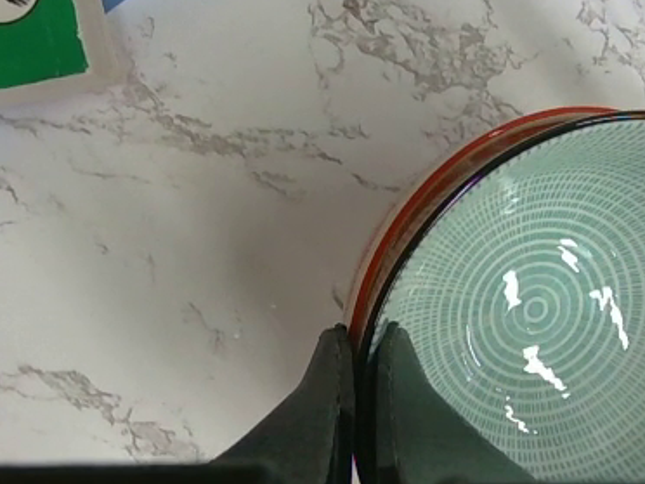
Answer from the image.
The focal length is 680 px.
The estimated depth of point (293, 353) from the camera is 9.0 in.
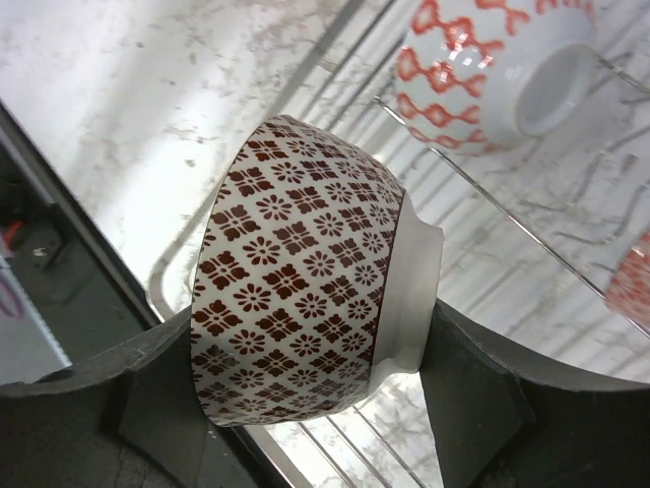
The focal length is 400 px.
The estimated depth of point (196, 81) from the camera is 15.6 in.
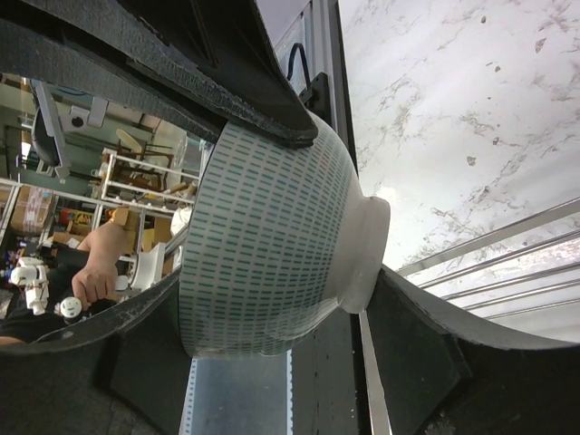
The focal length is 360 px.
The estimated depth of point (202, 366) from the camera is 28.2 in.
